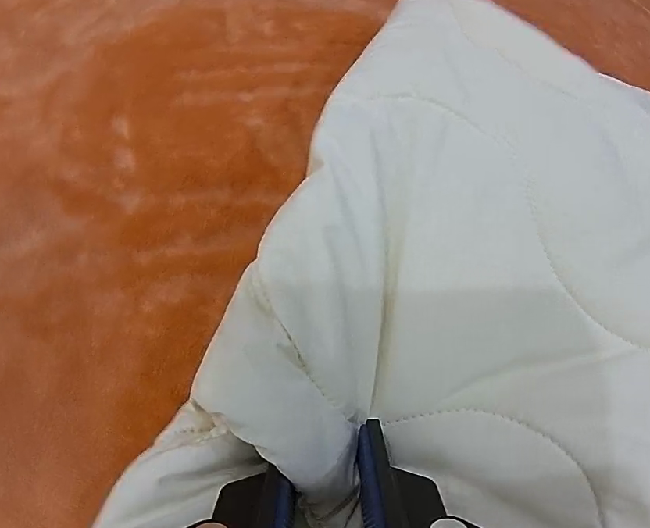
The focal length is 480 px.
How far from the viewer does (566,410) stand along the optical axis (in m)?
0.114

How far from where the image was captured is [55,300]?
0.129m

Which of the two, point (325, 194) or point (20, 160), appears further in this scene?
point (20, 160)

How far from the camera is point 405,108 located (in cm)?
15.2

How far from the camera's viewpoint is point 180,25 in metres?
0.213

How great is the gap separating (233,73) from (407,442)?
16.5cm

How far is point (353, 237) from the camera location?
4.77 inches

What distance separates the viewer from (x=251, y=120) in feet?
0.600

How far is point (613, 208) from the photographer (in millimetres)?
153

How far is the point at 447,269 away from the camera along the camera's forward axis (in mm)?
126

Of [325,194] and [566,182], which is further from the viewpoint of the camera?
[566,182]

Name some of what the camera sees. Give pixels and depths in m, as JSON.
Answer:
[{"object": "cream quilted jacket", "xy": [559, 305], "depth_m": 0.129}]

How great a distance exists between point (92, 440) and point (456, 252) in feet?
0.361

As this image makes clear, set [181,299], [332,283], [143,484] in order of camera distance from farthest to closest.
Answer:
[181,299]
[332,283]
[143,484]

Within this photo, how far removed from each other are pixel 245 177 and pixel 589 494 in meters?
0.146

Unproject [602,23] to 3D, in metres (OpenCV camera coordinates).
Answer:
(0.254, -0.233, 0.358)

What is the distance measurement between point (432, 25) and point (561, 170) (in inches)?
3.25

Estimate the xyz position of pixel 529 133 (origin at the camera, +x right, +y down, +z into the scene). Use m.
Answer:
(0.073, -0.049, 0.161)
